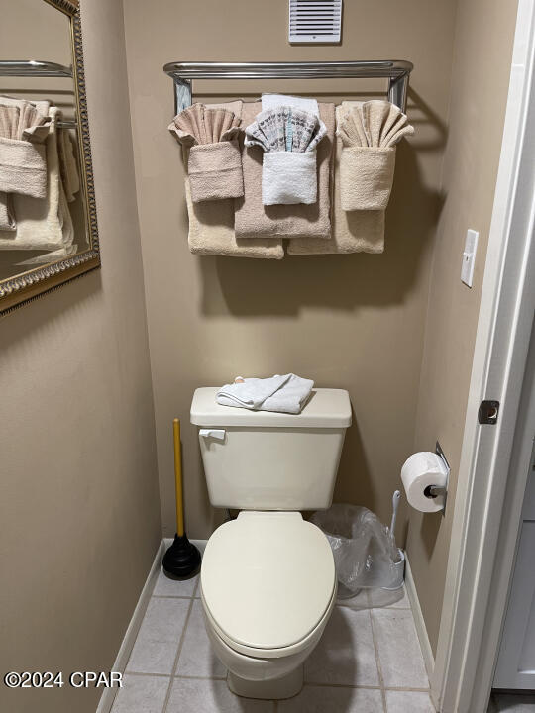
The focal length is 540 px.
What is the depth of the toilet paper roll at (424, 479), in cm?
157.4
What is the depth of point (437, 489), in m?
1.580
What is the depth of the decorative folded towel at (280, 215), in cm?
157.7
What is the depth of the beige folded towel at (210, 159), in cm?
152.2
